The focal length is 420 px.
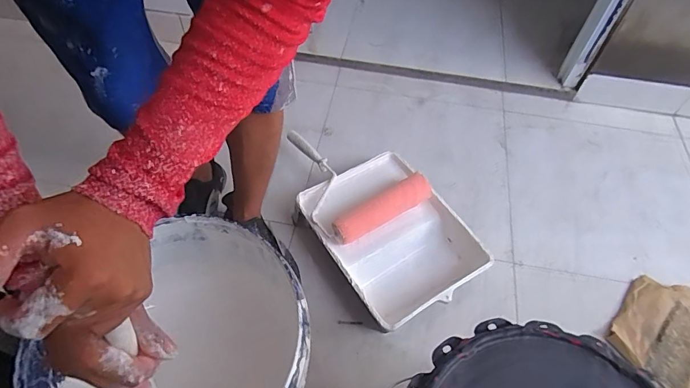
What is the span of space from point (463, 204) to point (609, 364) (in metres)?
0.57

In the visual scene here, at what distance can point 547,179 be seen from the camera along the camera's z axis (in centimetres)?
110.4

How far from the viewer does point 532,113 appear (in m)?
1.24

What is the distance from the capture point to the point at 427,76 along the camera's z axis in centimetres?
127.4

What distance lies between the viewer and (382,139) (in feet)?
3.76

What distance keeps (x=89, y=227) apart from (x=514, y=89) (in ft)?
4.12

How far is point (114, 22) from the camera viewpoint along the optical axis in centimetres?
53.4

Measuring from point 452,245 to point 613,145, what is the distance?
0.59 m

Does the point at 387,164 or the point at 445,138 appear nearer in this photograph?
the point at 387,164

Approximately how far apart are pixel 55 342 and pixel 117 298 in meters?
0.14

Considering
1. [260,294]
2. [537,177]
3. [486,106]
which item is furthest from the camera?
[486,106]

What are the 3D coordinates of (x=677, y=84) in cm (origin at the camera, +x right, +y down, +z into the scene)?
(89.0, -29.2, 113.2)

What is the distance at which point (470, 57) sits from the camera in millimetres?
1335

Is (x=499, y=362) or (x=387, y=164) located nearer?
(x=499, y=362)

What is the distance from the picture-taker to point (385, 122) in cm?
119.5

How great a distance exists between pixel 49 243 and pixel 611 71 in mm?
1332

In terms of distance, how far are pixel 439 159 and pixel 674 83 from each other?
0.67 metres

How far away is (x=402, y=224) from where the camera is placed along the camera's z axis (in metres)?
0.92

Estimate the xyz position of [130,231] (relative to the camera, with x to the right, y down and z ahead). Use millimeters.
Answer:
(-151, 27, 299)

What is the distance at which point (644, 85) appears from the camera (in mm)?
1156

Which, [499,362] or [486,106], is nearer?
[499,362]

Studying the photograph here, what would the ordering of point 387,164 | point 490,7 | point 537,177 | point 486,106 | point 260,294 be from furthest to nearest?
point 490,7, point 486,106, point 537,177, point 387,164, point 260,294

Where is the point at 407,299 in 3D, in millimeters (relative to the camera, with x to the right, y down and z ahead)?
(132, 224, 894)
